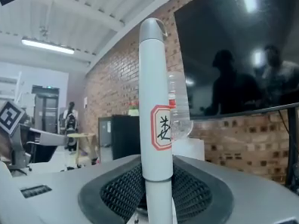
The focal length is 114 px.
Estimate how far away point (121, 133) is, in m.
1.05
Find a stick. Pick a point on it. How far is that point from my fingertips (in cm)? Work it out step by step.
Where the fingertips would meet: at (151, 149), depth ~ 10.7 cm
Stick: at (152, 91), depth ~ 8.4 cm
Ahead = object depth - fingertip depth = 8.4 - 10.7 = -2.3 cm
Right of the fingertips ~ 0.3 cm
Down from the fingertips ~ -5.6 cm
Distance = sqrt(ahead**2 + right**2 + down**2) = sqrt((-2.3)**2 + 0.3**2 + (-5.6)**2) = 6.1 cm
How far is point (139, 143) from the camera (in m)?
1.20
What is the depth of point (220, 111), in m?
0.47
